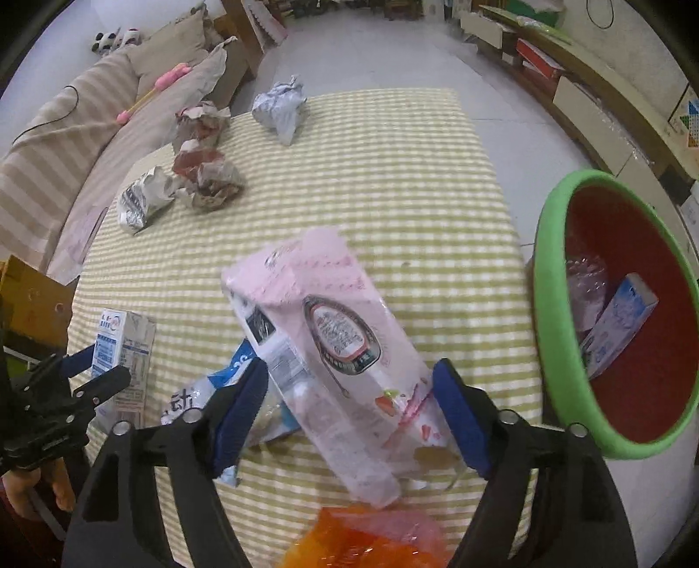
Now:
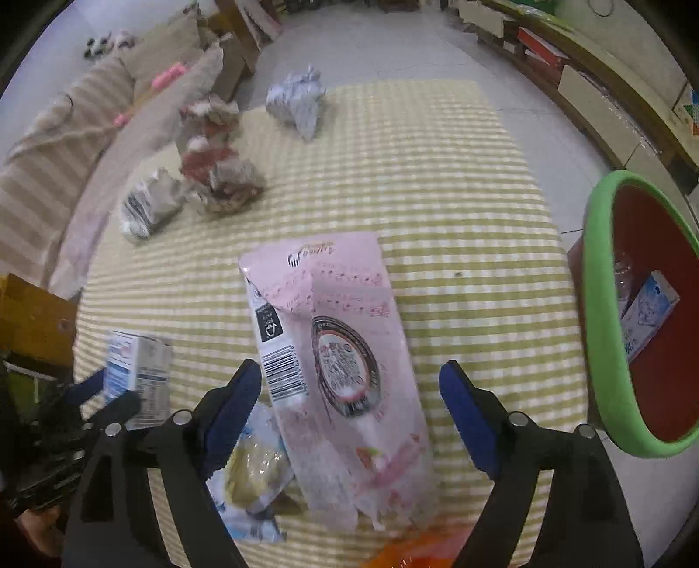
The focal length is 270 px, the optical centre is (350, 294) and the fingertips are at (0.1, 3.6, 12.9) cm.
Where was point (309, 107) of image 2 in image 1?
[289, 116]
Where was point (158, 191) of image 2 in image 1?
[153, 186]
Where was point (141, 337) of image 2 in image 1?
[128, 312]
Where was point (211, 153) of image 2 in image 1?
[200, 154]
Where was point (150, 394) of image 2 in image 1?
[133, 364]
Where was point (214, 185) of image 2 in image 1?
[201, 183]
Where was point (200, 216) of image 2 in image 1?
[188, 210]
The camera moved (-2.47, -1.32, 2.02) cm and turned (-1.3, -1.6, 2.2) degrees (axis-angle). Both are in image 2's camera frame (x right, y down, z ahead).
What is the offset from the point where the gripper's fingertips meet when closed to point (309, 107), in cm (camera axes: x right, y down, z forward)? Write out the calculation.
Match in image 1: (289, 116)
Lens distortion: too large to triangulate
Depth ~ 20.2 cm
Right of the camera ~ -3.7 cm
Down from the camera ~ -17.2 cm
From the fingertips = (right, down, depth) - fingertips = (-3.7, -17.2, 20.2) - (0.1, 3.6, 12.9) = (-3.8, -20.8, 7.3) cm
Is that point where the fingertips would close? no
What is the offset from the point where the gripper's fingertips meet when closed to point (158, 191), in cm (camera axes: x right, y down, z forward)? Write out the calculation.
Match in image 1: (153, 186)
Lens distortion: too large to triangulate
Depth ~ 20.0 cm
Right of the camera ~ -18.8 cm
Down from the camera ~ -10.2 cm
From the fingertips = (right, down, depth) - fingertips = (-18.8, -10.2, 20.0) - (0.1, 3.6, 12.9) = (-18.9, -13.8, 7.1) cm
Is that point where the fingertips would close? no
